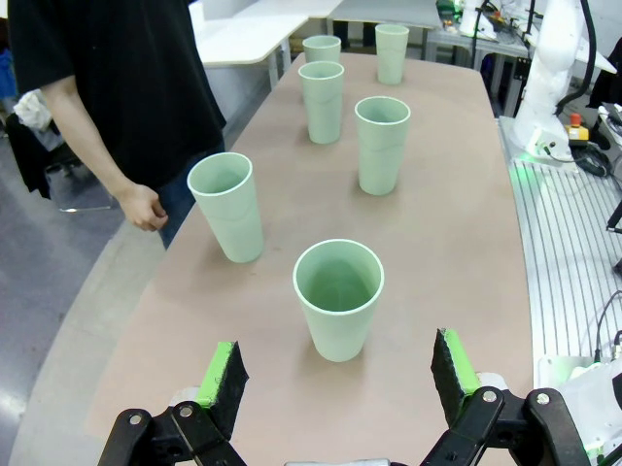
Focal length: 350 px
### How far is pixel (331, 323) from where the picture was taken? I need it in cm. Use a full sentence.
From the viewpoint of this photo, pixel (331, 323) is 33.2 cm away.

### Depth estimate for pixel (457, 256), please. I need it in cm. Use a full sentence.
Pixel (457, 256) is at a depth of 53.6 cm.

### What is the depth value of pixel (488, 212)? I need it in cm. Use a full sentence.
The scene depth at pixel (488, 212) is 59.1 cm.

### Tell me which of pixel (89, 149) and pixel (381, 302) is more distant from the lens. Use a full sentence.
Given pixel (89, 149) and pixel (381, 302), the farther one from the lens is pixel (89, 149).

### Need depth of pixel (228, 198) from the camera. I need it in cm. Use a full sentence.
Seen from the camera, pixel (228, 198) lies at a depth of 43.5 cm.

